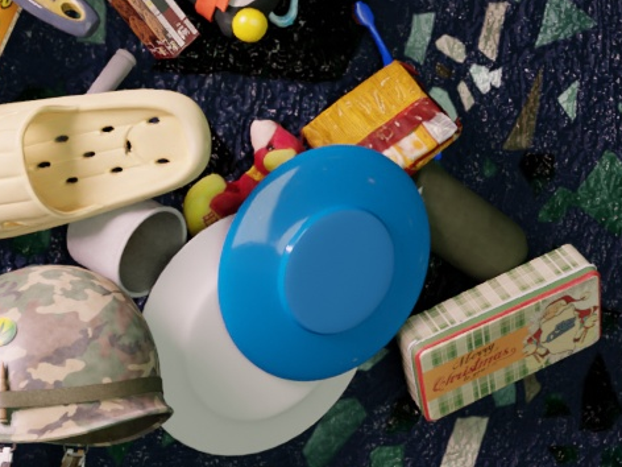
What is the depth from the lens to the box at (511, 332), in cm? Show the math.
Edge pixels: (405, 377), (600, 283)
Physical size across the view: about 21.4 cm
Size in pixels = sqrt((600 - 405)^2 + (377 - 283)^2) = 216 px
Focal length: about 1210 px
Distance from the camera = focal length * physical size / size in pixels = 1210 * 21.4 / 216 = 119.9 cm
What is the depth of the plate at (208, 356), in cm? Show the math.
Edge pixels: (165, 266), (301, 434)
Physical size across the view: about 19.7 cm
Size in pixels = sqrt((301 - 165)^2 + (434 - 266)^2) = 216 px
Distance from the camera = focal length * physical size / size in pixels = 1210 * 19.7 / 216 = 110.4 cm
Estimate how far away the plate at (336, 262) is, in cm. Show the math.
Edge pixels: (321, 146), (320, 380)
Physical size across the view: about 21.1 cm
Size in pixels = sqrt((321 - 320)^2 + (380 - 146)^2) = 234 px
Distance from the camera = focal length * physical size / size in pixels = 1210 * 21.1 / 234 = 109.1 cm
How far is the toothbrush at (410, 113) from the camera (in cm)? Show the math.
Edge pixels: (364, 2), (375, 148)
Physical size across the view: about 14.3 cm
Size in pixels = sqrt((375 - 364)^2 + (148 - 2)^2) = 146 px
Distance from the camera = focal length * physical size / size in pixels = 1210 * 14.3 / 146 = 118.5 cm
